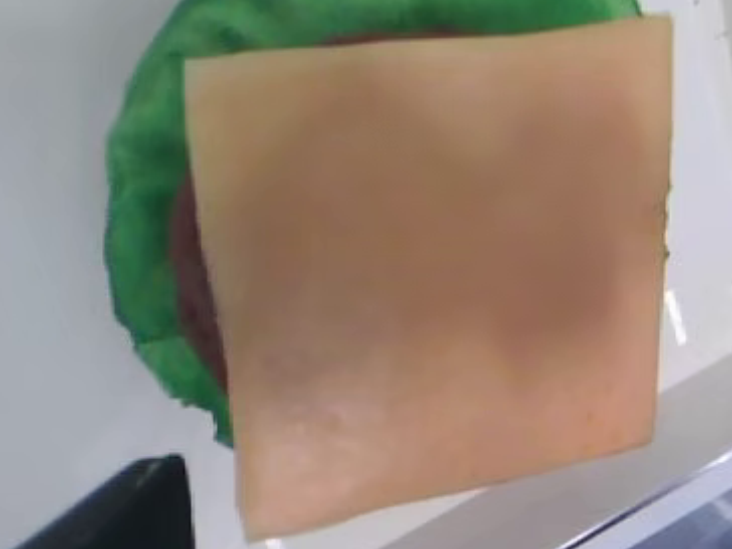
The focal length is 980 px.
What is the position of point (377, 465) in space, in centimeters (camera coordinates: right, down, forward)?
(0.2, 3.6, 18.5)

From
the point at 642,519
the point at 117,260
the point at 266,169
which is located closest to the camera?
the point at 266,169

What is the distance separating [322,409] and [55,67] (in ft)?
0.261

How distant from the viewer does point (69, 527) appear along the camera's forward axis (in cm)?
10.1

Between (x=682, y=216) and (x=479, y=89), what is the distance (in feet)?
0.328

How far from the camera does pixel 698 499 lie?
28.1 centimetres

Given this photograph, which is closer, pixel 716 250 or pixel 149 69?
pixel 149 69

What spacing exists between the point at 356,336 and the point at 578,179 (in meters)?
0.049

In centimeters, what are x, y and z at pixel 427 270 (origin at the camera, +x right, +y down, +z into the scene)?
(1.1, -0.1, 17.4)

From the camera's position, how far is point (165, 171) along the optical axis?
17.9cm

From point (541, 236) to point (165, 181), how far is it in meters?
0.068

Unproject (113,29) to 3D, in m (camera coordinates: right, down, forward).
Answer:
(-0.046, -0.045, 0.189)

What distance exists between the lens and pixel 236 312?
0.169m

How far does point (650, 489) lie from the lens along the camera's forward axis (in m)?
0.244

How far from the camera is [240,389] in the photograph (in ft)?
0.570

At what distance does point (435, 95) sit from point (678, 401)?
5.35 inches

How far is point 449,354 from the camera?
18.1 centimetres

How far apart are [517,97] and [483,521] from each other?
4.85 inches

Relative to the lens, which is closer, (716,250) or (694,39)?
(694,39)

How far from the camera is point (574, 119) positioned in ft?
0.565

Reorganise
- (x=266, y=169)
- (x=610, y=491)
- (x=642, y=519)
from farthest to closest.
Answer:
(x=642, y=519) > (x=610, y=491) > (x=266, y=169)

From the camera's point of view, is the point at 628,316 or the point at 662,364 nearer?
the point at 628,316

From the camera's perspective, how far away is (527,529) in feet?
0.799
